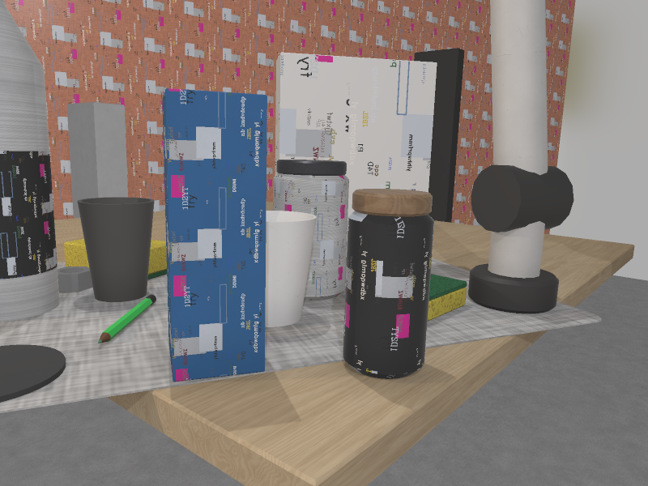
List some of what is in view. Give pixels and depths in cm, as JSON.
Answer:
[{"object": "jar", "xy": [388, 282], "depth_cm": 35.3}, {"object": "cup", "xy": [117, 245], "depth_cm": 51.7}, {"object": "box", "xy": [215, 231], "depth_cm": 34.7}, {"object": "pencil", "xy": [126, 319], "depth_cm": 45.9}]

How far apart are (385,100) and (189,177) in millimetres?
389

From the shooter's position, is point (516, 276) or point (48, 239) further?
point (516, 276)

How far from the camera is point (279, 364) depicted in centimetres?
39.2

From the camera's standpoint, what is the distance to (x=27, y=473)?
1.52 meters

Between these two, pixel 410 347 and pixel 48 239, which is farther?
pixel 48 239

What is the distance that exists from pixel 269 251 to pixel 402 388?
168mm

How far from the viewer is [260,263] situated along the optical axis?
1.186 feet

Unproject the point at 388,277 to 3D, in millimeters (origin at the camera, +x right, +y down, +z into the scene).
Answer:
(45, 24, 353)

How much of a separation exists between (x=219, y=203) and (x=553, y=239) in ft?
2.87

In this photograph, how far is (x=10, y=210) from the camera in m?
0.46

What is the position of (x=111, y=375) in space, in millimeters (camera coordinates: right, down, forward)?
(-153, 95, 365)

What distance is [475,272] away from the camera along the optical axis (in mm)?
568

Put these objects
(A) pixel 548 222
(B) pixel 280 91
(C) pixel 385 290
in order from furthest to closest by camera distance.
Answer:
(B) pixel 280 91 > (A) pixel 548 222 > (C) pixel 385 290

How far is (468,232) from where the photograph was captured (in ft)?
3.60

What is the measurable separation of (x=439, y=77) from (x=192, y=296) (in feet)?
7.70

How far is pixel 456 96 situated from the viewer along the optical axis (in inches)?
95.21

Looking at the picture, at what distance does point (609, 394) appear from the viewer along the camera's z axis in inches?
84.70
